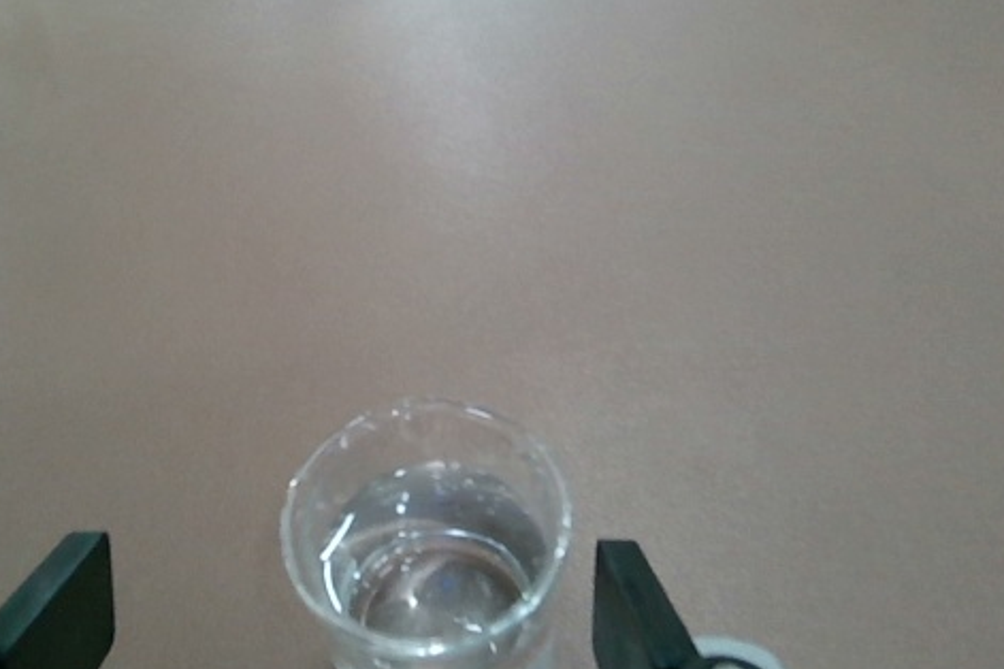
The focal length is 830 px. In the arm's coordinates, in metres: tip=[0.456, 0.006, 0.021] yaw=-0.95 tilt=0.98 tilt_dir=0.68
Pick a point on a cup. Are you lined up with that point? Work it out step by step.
Cup: pixel (427, 578)
Spot straight below the gripper: (360, 555)
Gap right in the image ≈ 0.013 m
Gap up in the image ≈ -0.003 m
Image right, in the arm's axes = (cos(yaw), sin(yaw)) = (cos(-0.95), sin(-0.95)) = (0.582, -0.813)
Image up, in the arm's axes = (-sin(yaw), cos(yaw)) = (0.813, 0.582)
Move = gap right × image right + gap up × image up = 0.013 × (0.582, -0.813) + (-0.003) × (0.813, 0.582) = (0.005, -0.012) m
Target = tip + move = (0.456, 0.006) + (0.005, -0.012) = (0.461, -0.006) m
Distance to move = √(0.005² + (-0.012)²) = 0.013 m
Lined up (within 0.02 m)? 0.013 < 0.02, so yes
